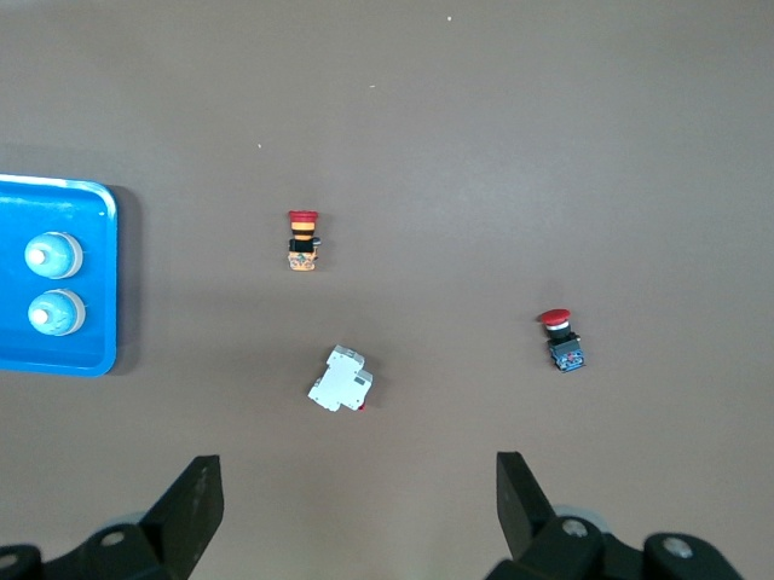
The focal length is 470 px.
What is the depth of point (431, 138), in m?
0.609
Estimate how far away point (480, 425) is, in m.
0.657
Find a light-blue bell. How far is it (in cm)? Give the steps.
Pixel: (52, 254)
Edge pixels: (53, 232), (53, 278)
Span in pixels = 278 - 232 = 46 px
Physical span ≈ 6.1 cm
Depth = focal length * physical span / span in pixels = 470 * 6.1 / 46 = 62.3 cm
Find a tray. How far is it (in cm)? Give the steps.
Pixel: (39, 206)
Edge pixels: (57, 373), (59, 179)
Span in pixels = sqrt((59 - 57)^2 + (373 - 179)^2) = 194 px
Physical span ≈ 26.2 cm
Depth = focal length * physical span / span in pixels = 470 * 26.2 / 194 = 63.5 cm
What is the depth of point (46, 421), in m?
0.679
